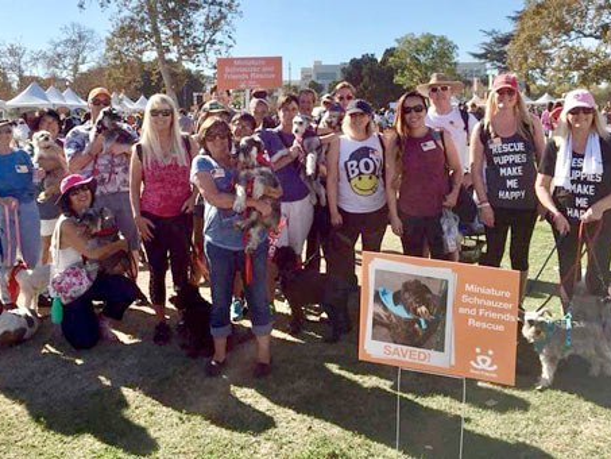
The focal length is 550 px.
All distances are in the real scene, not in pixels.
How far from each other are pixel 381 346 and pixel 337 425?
2.26ft

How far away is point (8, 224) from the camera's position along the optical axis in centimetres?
517

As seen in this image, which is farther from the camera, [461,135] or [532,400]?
[461,135]

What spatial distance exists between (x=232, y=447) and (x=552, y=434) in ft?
5.98

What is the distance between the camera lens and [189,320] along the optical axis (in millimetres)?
4412

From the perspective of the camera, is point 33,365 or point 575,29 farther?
point 575,29

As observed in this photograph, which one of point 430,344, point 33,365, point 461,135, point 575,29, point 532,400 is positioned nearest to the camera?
point 430,344

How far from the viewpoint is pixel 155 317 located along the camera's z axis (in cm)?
518

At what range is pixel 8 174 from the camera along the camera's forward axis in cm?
504

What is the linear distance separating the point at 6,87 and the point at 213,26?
3402 cm

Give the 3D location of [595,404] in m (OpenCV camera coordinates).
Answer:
(1.80, 1.08, 3.39)

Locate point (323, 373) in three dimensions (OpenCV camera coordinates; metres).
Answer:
(0.13, 1.04, 3.96)

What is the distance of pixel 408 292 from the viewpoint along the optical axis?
286 centimetres

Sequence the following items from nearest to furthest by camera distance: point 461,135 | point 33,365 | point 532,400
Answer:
point 532,400
point 33,365
point 461,135

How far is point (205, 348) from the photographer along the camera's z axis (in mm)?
4306

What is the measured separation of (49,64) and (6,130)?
171ft

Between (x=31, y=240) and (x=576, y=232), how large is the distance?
4.73 metres

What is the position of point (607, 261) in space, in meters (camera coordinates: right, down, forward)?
(2.20, 0.23, 3.99)

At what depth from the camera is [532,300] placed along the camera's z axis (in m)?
5.24

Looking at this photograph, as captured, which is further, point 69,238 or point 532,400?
point 69,238

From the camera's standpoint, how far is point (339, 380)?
386cm

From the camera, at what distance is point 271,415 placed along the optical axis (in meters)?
3.44

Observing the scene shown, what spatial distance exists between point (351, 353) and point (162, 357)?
149 centimetres
